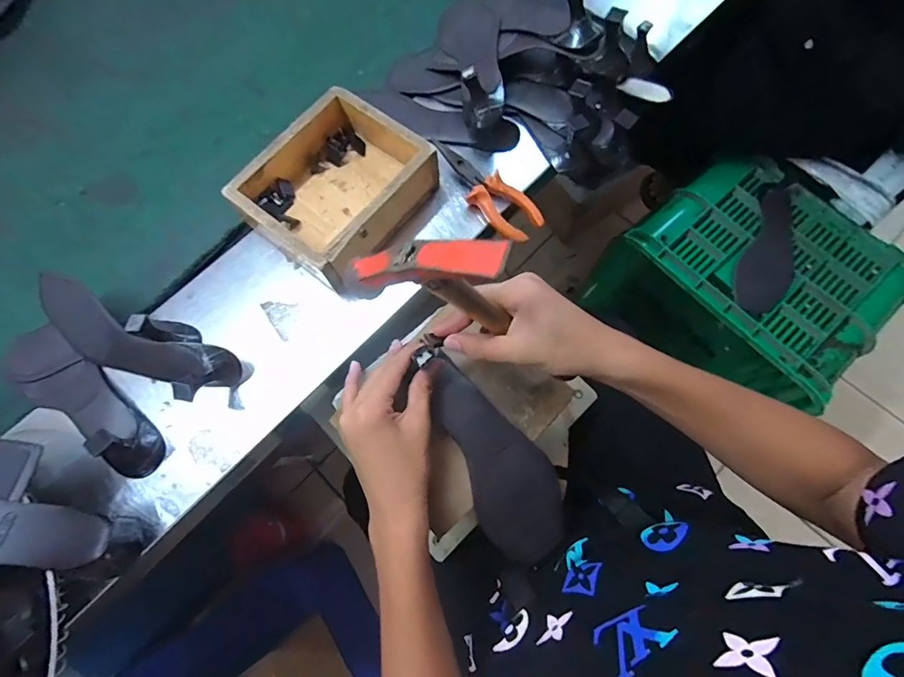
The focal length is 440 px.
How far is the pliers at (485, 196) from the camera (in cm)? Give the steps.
Edge pixels: (430, 139), (528, 238)
Physical size parallel to the image plane: about 16.0 cm
Apparent size = sqrt((528 - 430)^2 + (238 - 139)^2) = 139 px
Distance = focal length * physical size / apparent size = 440 * 16.0 / 139 = 50.6 cm
